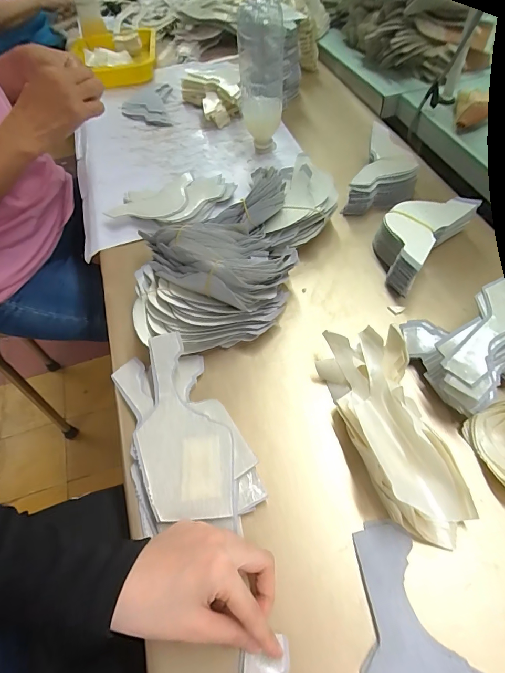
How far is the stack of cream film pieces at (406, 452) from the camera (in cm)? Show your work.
Opposite edges: (343, 336), (451, 550)
True size ≈ 22.1 cm
Size in pixels = sqrt((451 - 343)^2 + (550 - 336)^2) = 240 px
Focal length ≈ 380 px
Distance = focal length * true size / size in pixels = 380 * 22.1 / 240 = 35.0 cm
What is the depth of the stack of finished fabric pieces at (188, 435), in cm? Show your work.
Opposite edges: (171, 332), (213, 524)
True size ≈ 18.9 cm
Size in pixels = sqrt((213 - 171)^2 + (524 - 332)^2) = 197 px
Distance = focal length * true size / size in pixels = 380 * 18.9 / 197 = 36.5 cm
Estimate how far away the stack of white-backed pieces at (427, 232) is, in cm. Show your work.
Opposite edges: (476, 199), (396, 293)
True size ≈ 15.8 cm
Size in pixels = sqrt((476 - 396)^2 + (293 - 199)^2) = 123 px
Distance = focal length * true size / size in pixels = 380 * 15.8 / 123 = 48.8 cm
